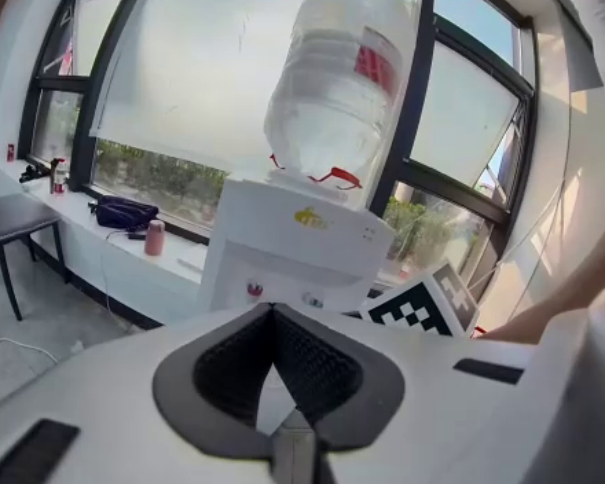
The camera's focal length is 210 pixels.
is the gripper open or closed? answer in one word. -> open
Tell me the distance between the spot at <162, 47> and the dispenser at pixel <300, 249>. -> Around 52.2 in
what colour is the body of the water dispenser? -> the water dispenser is white.
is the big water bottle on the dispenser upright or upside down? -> upside down
